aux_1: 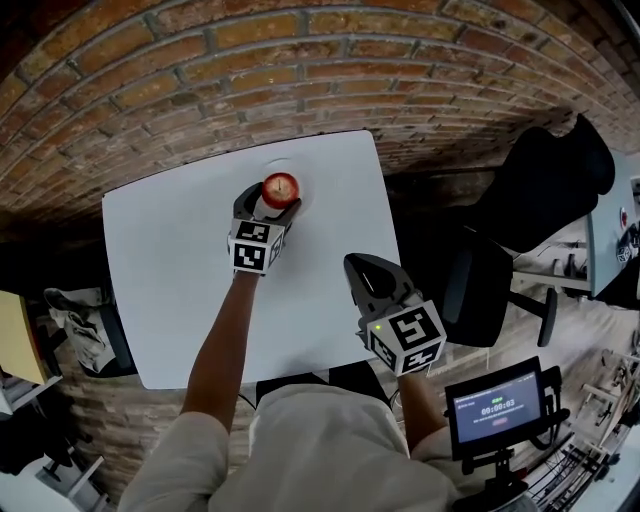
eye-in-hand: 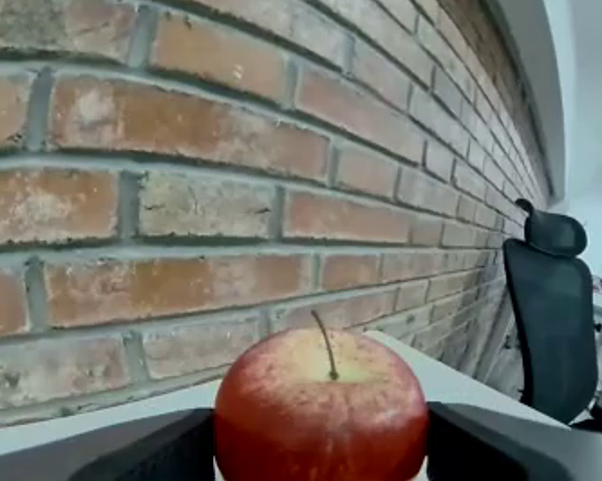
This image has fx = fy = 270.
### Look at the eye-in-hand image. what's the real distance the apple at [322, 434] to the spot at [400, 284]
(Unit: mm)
389 mm

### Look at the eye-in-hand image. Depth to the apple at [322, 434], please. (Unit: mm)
54 mm

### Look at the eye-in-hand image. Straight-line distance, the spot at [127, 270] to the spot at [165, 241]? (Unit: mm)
33 mm

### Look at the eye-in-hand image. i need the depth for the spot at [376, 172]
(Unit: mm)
321 mm

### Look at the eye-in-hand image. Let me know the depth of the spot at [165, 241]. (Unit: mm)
189 mm

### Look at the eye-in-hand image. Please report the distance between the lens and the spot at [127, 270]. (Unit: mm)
175 mm

